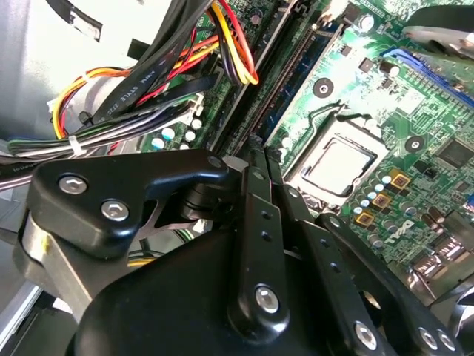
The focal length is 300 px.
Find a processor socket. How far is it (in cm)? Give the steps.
Pixel: (344, 153)
Opposite edges: (312, 196), (363, 129)
Span in the image = √((363 - 312)² + (196 - 129)²) = 84 px
Real span ≈ 5.4 cm
Distance from the camera = focal length × real span / span in the image = 300 × 5.4 / 84 = 19.3 cm
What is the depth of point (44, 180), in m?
0.069
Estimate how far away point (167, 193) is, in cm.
9.8
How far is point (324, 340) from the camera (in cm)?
6.7
